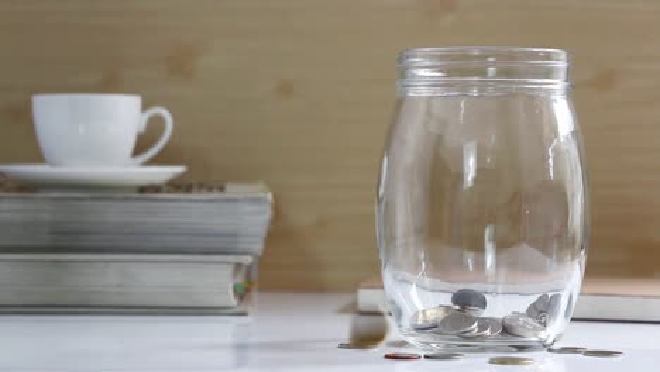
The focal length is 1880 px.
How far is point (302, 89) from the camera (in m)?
1.412
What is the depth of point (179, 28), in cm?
141.9
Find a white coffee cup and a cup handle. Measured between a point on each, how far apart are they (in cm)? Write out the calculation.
White coffee cup: pixel (95, 128), depth ≈ 131.4 cm
Cup handle: pixel (160, 140), depth ≈ 137.2 cm
Difference in the image plane ≈ 4.1 cm
Depth difference = 137.2 - 131.4 = 5.8 cm
Total distance = sqrt(difference in the image plane^2 + depth difference^2) = sqrt(4.1^2 + 5.8^2) = 7.1 cm
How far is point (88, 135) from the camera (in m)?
1.315
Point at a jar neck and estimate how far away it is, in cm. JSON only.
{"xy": [483, 71], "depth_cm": 110.2}
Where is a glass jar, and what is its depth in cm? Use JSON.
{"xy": [484, 200], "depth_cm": 108.6}
